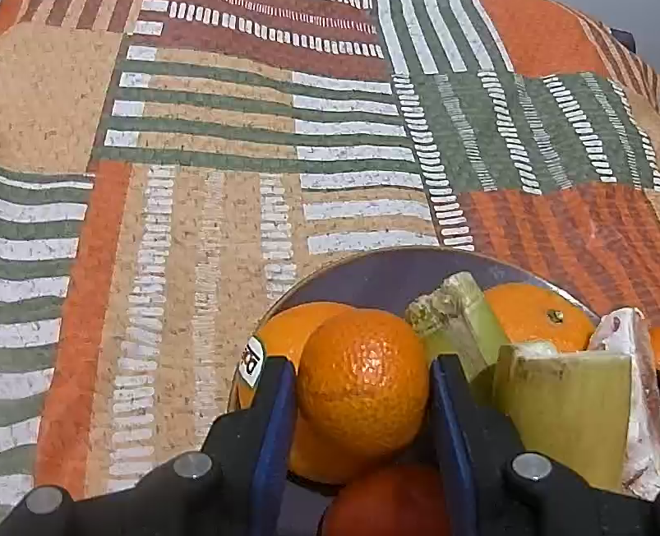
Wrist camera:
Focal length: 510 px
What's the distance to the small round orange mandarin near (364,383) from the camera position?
The distance between the lens and the small round orange mandarin near (364,383) is 111 mm.

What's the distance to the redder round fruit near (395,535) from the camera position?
The distance between the lens and the redder round fruit near (395,535) is 122 mm.

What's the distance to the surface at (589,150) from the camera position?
The distance between the lens and the surface at (589,150) is 332 mm.

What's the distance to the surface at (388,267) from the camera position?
The distance between the lens and the surface at (388,267) is 233 mm.

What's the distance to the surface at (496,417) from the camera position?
The distance between the lens and the surface at (496,417) is 93 mm.

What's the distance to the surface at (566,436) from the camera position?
The distance between the lens and the surface at (566,436) is 95 mm.

